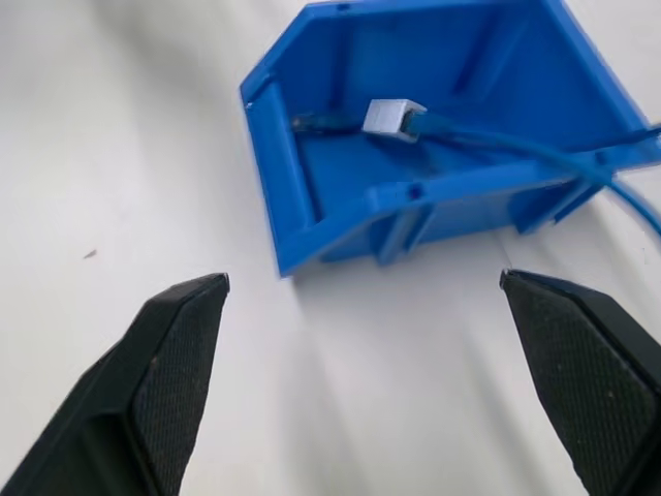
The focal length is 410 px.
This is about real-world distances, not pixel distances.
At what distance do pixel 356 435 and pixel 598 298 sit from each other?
143 mm

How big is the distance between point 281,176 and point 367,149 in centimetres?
7.4

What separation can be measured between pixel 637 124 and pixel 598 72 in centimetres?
3.2

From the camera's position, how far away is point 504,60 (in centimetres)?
24.0

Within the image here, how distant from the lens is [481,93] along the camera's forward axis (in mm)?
259

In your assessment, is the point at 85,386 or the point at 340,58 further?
the point at 340,58

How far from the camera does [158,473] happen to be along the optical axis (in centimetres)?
6.4

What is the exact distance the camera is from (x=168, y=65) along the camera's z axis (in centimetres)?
27.6

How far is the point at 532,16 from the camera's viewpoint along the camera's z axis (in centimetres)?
21.8

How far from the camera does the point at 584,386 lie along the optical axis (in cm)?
7.1

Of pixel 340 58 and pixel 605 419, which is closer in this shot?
pixel 605 419

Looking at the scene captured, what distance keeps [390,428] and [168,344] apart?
0.501 ft

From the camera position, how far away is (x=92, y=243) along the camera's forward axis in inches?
8.74

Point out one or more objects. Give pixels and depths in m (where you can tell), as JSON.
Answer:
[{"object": "blue cable", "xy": [517, 146]}, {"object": "white coupler", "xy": [394, 118], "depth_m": 0.235}]

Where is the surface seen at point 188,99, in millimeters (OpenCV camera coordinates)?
(-89, -97, 264)

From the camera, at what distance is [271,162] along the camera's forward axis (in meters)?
0.206

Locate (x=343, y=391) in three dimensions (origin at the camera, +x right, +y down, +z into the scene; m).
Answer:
(0.009, 0.069, 0.197)

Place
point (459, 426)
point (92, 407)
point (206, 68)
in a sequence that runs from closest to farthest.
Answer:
1. point (92, 407)
2. point (459, 426)
3. point (206, 68)
